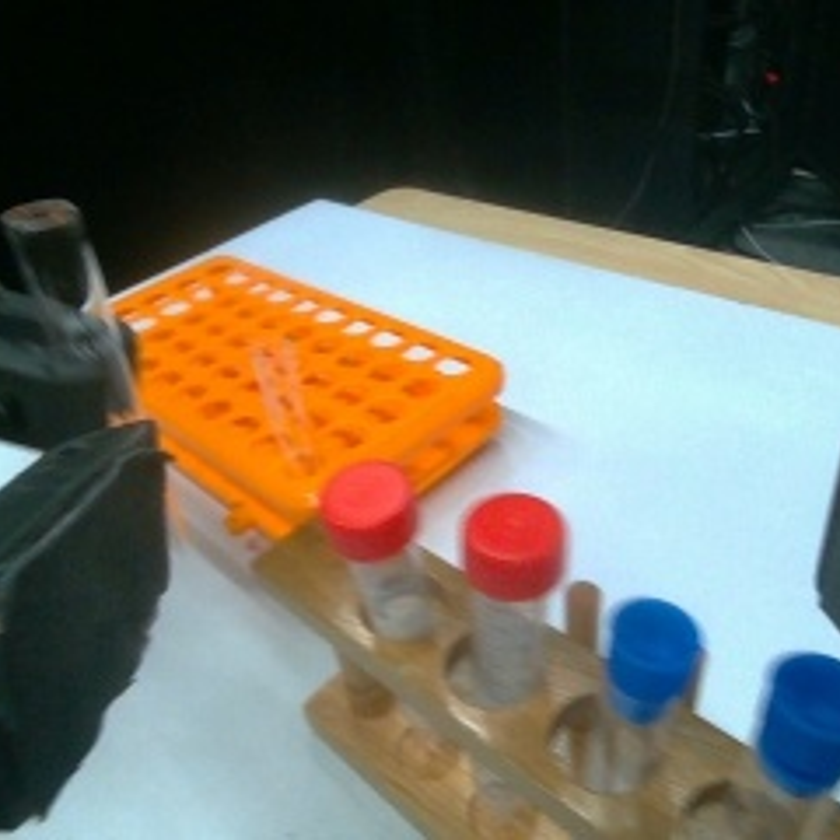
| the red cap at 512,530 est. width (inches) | 0.7 |
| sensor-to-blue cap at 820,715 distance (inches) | 4.5 |
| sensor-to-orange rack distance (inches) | 11.1 |
